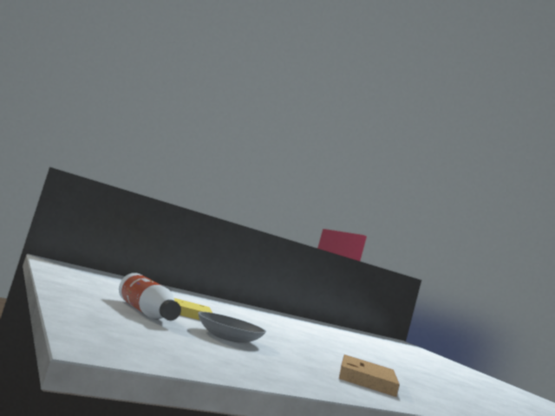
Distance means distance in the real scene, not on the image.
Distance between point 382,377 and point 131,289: 0.419 metres
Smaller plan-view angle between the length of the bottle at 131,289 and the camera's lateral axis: 54 degrees
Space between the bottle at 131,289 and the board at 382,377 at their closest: 0.252 metres
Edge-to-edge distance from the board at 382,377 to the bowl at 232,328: 0.128 metres
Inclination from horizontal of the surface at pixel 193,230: 90 degrees
